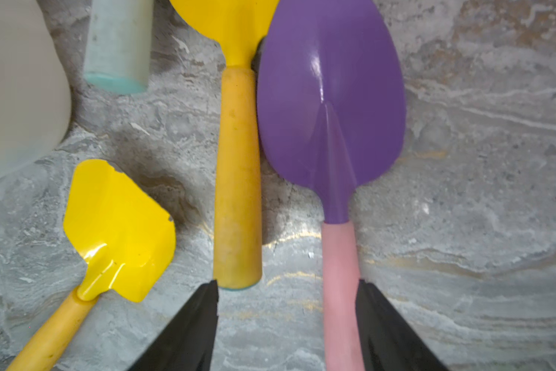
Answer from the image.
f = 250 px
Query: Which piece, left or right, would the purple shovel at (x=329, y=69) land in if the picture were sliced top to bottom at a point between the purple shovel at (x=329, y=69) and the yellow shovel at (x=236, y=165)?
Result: right
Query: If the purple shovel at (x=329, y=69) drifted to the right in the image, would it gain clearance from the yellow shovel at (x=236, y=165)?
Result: yes
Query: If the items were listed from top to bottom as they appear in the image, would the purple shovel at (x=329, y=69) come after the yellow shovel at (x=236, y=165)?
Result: no
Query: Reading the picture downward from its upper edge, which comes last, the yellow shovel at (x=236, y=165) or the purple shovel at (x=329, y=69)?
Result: the yellow shovel
